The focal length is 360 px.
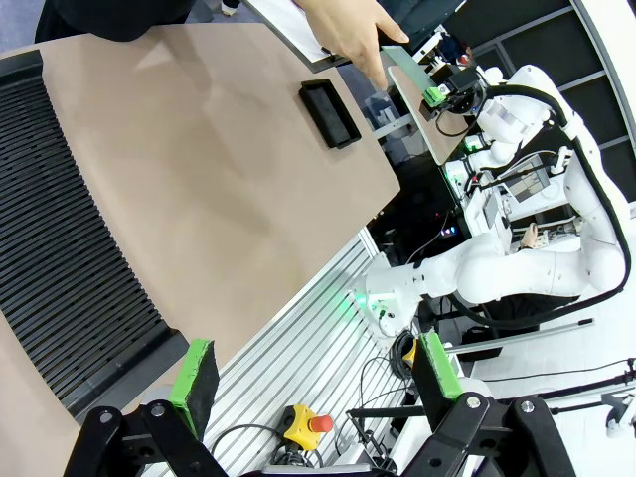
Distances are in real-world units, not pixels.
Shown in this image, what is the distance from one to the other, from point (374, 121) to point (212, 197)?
1.954 m

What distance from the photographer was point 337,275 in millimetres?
984

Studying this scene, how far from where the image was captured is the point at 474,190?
7.160 feet

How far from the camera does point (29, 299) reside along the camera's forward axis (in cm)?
31.2

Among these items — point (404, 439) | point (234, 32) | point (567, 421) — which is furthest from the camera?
point (567, 421)

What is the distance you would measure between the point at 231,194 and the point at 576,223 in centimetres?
520.0

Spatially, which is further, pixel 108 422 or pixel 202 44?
pixel 202 44

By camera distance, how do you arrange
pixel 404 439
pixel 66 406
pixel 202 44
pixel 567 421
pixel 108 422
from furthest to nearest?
pixel 567 421, pixel 404 439, pixel 202 44, pixel 66 406, pixel 108 422

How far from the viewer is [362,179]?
0.932 meters

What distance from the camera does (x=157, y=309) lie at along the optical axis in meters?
0.454

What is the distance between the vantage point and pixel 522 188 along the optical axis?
2.672 meters

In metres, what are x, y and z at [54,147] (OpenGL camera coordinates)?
(-0.343, 0.126, -0.370)

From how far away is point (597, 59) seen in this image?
9.848 feet

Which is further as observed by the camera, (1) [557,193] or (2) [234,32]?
(1) [557,193]

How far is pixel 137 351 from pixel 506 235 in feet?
9.373

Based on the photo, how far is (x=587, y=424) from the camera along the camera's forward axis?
200.2 centimetres

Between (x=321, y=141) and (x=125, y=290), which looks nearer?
(x=125, y=290)

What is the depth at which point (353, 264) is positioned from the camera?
104.7cm

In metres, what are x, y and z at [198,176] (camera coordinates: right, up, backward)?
(-0.195, 0.111, -0.563)

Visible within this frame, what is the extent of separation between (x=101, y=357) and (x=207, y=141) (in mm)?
396

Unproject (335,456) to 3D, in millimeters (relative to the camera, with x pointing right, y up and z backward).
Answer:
(45, -531, -793)

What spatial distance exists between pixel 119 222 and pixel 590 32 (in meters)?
4.940

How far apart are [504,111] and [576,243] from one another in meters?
4.534
